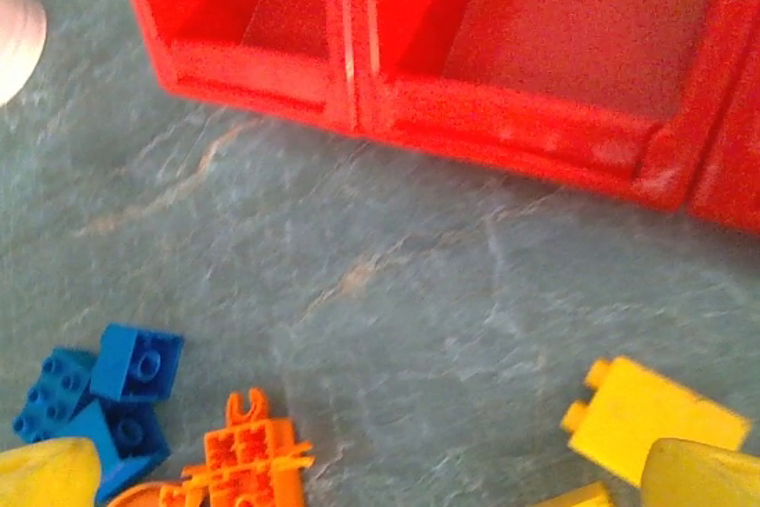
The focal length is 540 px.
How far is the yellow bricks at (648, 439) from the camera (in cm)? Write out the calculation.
Physical span ≈ 3.3 cm
Endpoints: (626, 482), (677, 384)
Span in pixels = √((677 − 626)² + (482 − 384)²) = 110 px
Distance = focal length × physical span ÷ span in pixels = 540 × 3.3 ÷ 110 = 16.2 cm
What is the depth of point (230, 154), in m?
0.285
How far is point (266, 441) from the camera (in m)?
0.214
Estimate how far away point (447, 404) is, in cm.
21.3
